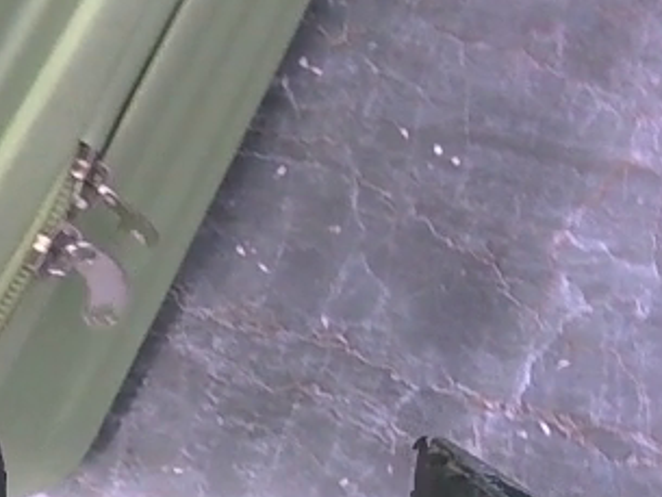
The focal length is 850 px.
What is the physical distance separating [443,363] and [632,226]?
76mm

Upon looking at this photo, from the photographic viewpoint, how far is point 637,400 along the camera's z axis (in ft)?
0.910

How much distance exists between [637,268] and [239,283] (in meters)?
0.131

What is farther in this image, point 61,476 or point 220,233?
point 220,233

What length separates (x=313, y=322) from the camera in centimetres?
29.5

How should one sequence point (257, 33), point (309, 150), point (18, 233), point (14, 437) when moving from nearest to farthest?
point (18, 233), point (14, 437), point (257, 33), point (309, 150)

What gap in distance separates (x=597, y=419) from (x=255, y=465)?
0.111 m

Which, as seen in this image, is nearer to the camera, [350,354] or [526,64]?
[350,354]

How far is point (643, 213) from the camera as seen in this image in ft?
0.969

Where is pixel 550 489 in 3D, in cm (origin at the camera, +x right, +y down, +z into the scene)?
(6.9, 7.6, 27.1)

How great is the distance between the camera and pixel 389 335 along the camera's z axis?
29.2 cm

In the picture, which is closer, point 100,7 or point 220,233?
point 100,7

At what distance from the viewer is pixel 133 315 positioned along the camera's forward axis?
260mm

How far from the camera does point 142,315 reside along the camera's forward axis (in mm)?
268

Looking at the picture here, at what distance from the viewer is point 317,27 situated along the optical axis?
330 mm

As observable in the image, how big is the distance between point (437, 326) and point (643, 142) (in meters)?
0.092

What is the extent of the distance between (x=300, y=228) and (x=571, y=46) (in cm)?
11.2

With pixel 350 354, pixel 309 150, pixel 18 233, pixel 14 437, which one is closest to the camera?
pixel 18 233

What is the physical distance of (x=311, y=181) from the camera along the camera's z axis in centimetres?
31.1

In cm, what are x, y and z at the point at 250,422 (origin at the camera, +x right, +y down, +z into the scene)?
(-2.8, 6.0, 28.7)

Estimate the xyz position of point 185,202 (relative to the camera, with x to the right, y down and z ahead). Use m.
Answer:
(-0.045, -0.014, 0.263)

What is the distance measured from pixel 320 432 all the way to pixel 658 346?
0.111 m

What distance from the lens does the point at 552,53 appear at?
12.45 inches
